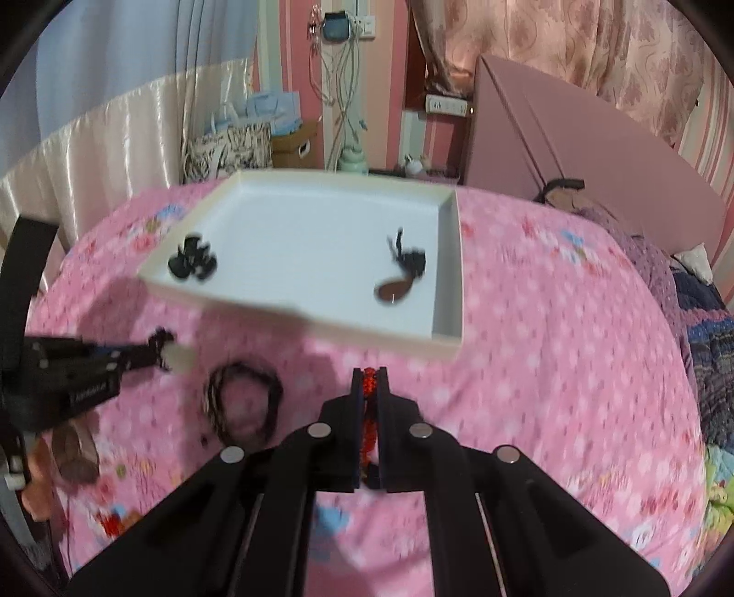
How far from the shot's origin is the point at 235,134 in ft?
1.85

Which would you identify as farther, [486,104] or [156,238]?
[486,104]

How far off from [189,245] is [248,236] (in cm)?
8.4

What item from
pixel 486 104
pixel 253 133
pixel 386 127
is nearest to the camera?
pixel 253 133

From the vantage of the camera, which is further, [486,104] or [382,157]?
[382,157]

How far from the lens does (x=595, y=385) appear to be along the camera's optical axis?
0.19 metres

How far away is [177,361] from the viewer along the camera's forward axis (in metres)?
0.20

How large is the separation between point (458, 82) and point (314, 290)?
3.124ft

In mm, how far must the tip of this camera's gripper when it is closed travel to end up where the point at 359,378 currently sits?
19

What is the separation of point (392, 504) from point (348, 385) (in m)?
0.09

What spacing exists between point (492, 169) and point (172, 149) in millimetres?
925

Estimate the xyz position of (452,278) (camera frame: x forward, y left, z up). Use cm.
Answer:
(25.5, -7.9, 2.1)

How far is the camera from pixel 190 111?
0.50 meters

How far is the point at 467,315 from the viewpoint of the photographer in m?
0.25

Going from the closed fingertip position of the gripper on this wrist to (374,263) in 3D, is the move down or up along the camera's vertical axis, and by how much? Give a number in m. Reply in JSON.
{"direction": "up", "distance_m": 0.075}

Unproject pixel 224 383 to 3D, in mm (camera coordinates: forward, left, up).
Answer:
(196, 113, -64)

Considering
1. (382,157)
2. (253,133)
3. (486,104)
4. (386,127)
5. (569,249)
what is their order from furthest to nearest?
(382,157) → (386,127) → (486,104) → (253,133) → (569,249)

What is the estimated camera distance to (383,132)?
89.6cm

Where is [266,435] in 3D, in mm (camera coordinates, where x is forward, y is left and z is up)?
(170, 69, -91)

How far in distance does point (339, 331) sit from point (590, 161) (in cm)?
111.7

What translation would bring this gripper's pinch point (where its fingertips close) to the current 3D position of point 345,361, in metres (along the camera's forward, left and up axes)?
(0.087, 0.018, -0.010)

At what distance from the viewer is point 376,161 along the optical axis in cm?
98.3

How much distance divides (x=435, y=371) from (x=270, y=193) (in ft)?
1.10

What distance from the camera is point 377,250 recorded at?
0.30 meters

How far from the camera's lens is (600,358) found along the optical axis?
207mm

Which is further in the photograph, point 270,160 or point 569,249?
point 270,160

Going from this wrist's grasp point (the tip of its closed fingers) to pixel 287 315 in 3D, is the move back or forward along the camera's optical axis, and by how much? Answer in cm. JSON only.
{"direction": "forward", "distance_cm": 7.6}
